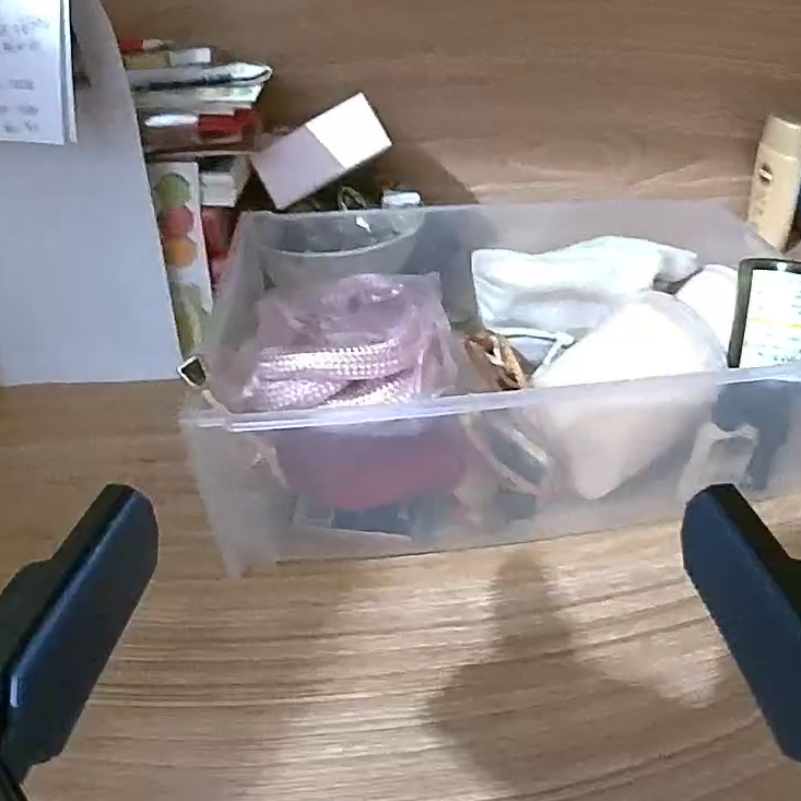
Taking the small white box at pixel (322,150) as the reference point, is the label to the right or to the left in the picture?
Right

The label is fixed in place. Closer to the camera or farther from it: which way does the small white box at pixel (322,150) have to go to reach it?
Closer

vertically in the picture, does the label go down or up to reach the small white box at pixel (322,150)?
Up

